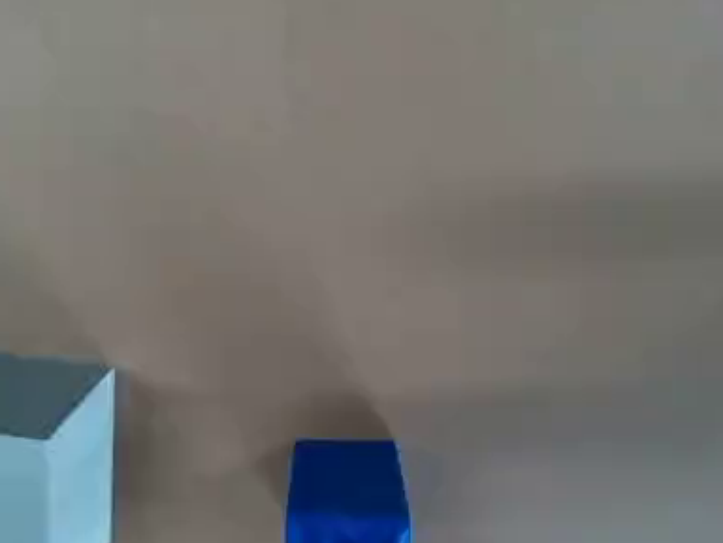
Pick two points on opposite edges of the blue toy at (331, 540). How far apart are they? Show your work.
True size ≈ 4.3 cm
Endpoints: (286, 539), (408, 542)
Size in the image = sqrt((408 - 286)^2 + (542 - 539)^2) = 122 px
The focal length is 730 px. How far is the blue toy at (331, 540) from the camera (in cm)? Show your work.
Distance = focal length * true size / size in the image = 730 * 4.3 / 122 = 25.7 cm
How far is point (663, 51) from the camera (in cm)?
27.1
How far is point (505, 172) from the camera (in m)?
0.29
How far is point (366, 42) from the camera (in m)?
0.28
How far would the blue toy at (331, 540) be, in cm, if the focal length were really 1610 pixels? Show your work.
Distance = focal length * true size / size in the image = 1610 * 4.3 / 122 = 56.7 cm
